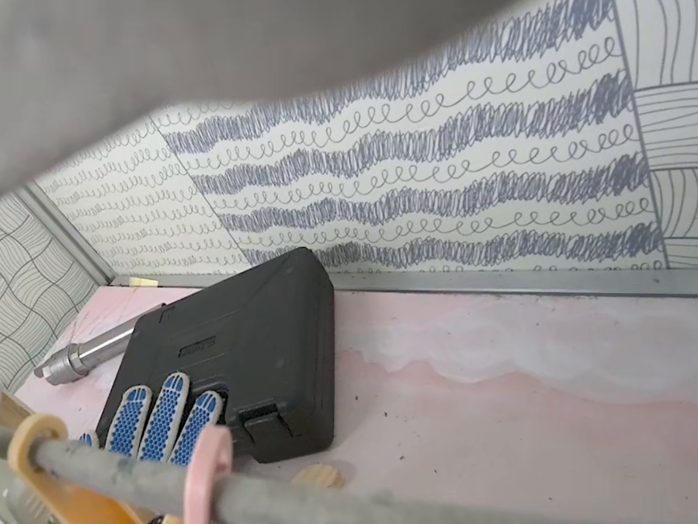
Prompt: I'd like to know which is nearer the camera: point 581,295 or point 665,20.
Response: point 665,20

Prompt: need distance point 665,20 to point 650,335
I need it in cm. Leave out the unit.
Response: 17.4

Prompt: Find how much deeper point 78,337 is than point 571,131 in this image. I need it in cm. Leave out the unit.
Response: 36.8

